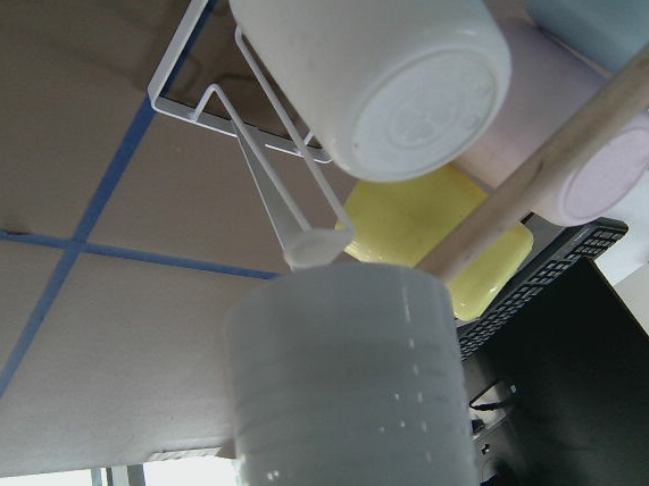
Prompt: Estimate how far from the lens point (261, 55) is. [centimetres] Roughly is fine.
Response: 17 cm.

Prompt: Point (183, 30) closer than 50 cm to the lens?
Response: Yes

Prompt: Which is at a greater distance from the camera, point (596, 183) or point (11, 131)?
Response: Point (11, 131), I'd say.

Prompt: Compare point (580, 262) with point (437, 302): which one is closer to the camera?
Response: point (437, 302)

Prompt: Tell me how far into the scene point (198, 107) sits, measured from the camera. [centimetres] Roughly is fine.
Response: That's 30 cm.

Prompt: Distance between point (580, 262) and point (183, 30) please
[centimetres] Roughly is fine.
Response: I get 52 cm.

